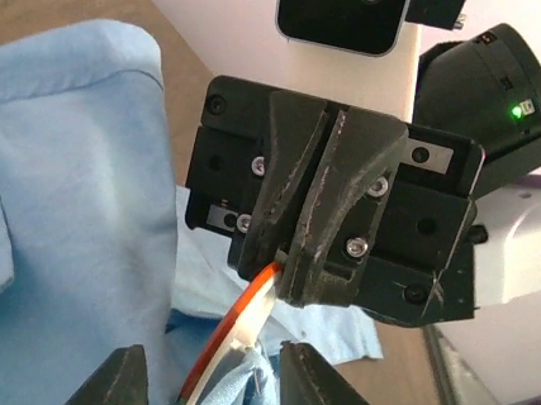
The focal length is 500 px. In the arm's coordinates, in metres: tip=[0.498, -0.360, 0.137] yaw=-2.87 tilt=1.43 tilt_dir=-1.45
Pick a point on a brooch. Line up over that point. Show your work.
Brooch: at (228, 352)
Going straight down, the gripper lands: below the picture
Gap right in the picture ≈ 0.008 m
Gap up in the picture ≈ 0.010 m
Picture right, in the arm's axes = (cos(yaw), sin(yaw)) = (cos(-2.87), sin(-2.87)) = (-0.963, -0.268)
Picture up, in the arm's axes = (-sin(yaw), cos(yaw)) = (0.268, -0.963)
Move = gap right * picture right + gap up * picture up = 0.008 * (-0.963, -0.268) + 0.010 * (0.268, -0.963) = (-0.005, -0.012) m
Target = tip + move = (0.498, -0.360) + (-0.005, -0.012) = (0.493, -0.372) m
Distance to move = sqrt((-0.005)^2 + (-0.012)^2) = 0.013 m
Lined up before moving (within 0.02 m)? 0.013 < 0.02, so yes
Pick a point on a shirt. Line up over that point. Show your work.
Shirt: at (53, 203)
Going straight down, the gripper lands: below the picture
Gap right in the picture ≈ -0.024 m
Gap up in the picture ≈ 0.075 m
Picture right, in the arm's axes = (cos(yaw), sin(yaw)) = (cos(-2.87), sin(-2.87)) = (-0.963, -0.268)
Picture up, in the arm's axes = (-sin(yaw), cos(yaw)) = (0.268, -0.963)
Move = gap right * picture right + gap up * picture up = -0.024 * (-0.963, -0.268) + 0.075 * (0.268, -0.963) = (0.043, -0.066) m
Target = tip + move = (0.498, -0.360) + (0.043, -0.066) = (0.541, -0.426) m
Distance to move = sqrt(0.043^2 + (-0.066)^2) = 0.079 m
Lined up before moving (within 0.02 m)? 0.079 >= 0.02, so no
